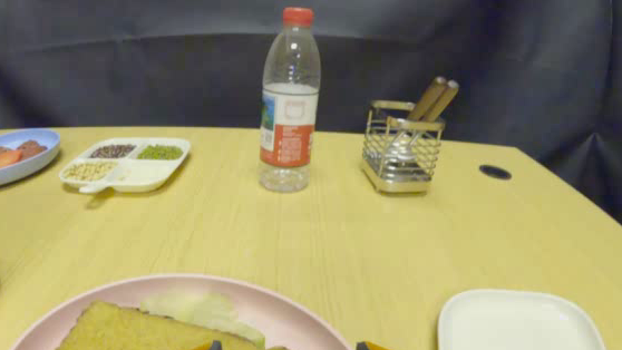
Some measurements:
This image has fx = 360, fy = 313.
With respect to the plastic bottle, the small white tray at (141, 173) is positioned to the left in the frame.
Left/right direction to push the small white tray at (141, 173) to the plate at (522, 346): right.
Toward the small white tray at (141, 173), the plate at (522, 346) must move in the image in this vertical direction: up.
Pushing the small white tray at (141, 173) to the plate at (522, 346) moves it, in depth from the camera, closer
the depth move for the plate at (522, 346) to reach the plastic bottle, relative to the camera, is farther
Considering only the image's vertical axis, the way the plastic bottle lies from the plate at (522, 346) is up.
